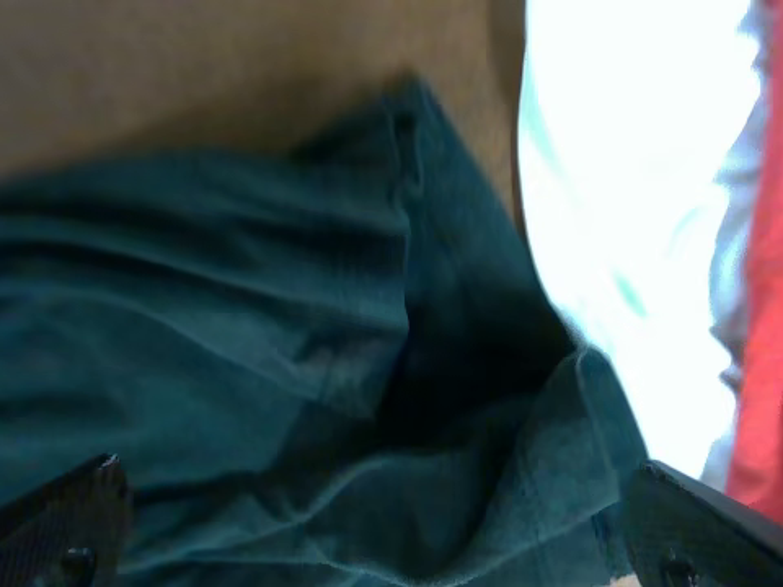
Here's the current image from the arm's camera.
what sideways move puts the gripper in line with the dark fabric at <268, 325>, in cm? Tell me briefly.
Something like 4 centimeters left.
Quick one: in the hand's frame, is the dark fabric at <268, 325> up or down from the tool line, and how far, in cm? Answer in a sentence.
The gripper should go 3 centimeters down.
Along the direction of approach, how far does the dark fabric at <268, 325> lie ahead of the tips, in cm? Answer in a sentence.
It's 11 centimeters.
